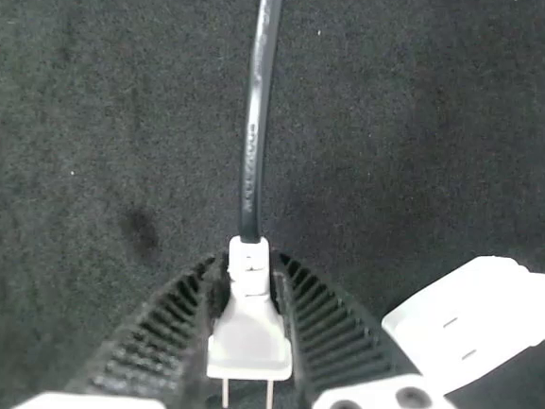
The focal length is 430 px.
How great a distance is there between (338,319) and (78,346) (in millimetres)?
107

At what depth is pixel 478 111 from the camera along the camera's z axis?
0.158m

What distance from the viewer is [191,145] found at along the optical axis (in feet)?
0.528

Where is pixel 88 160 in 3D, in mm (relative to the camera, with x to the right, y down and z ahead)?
(-69, -17, 162)

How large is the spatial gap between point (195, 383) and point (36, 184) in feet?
0.366

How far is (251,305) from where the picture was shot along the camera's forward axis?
0.118 metres

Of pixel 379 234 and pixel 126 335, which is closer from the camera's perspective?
pixel 126 335

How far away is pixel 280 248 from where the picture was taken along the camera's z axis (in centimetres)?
15.8

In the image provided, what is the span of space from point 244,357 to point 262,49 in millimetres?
81

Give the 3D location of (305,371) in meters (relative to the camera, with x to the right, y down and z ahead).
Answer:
(0.007, 0.033, 0.086)

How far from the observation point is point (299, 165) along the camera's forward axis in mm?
159

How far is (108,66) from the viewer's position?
16.4 centimetres

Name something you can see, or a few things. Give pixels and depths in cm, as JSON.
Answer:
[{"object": "white socket block", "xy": [483, 312], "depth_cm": 14.6}, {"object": "black desk", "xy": [94, 127], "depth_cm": 16.3}, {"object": "white two-prong plug", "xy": [249, 340], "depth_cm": 11.9}]

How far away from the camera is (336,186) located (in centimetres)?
15.8

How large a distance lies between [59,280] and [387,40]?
0.151m

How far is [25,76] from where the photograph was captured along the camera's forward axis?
0.165 metres

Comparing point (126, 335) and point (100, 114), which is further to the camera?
point (100, 114)

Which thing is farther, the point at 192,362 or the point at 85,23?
the point at 85,23
